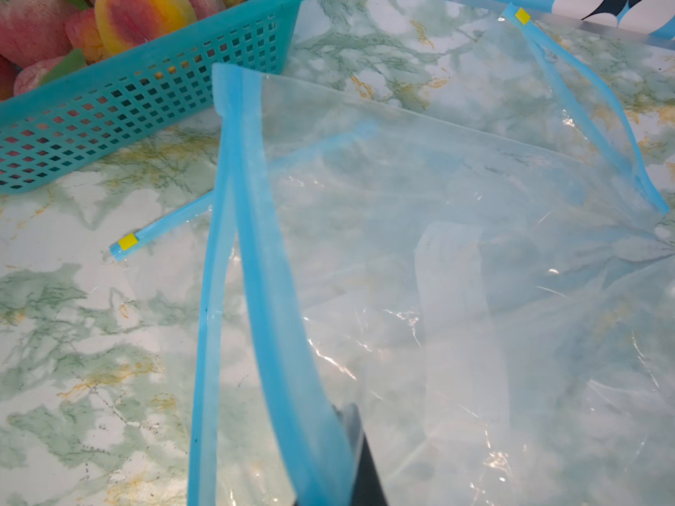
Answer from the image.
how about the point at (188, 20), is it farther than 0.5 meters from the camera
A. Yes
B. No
B
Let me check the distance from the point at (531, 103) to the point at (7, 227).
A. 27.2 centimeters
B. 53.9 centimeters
B
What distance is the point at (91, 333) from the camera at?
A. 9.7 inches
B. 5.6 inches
A
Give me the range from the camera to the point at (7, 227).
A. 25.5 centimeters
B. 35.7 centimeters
A
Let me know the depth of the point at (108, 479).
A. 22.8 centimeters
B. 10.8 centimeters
A
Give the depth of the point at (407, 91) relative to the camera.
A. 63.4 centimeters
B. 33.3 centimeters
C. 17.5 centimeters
B
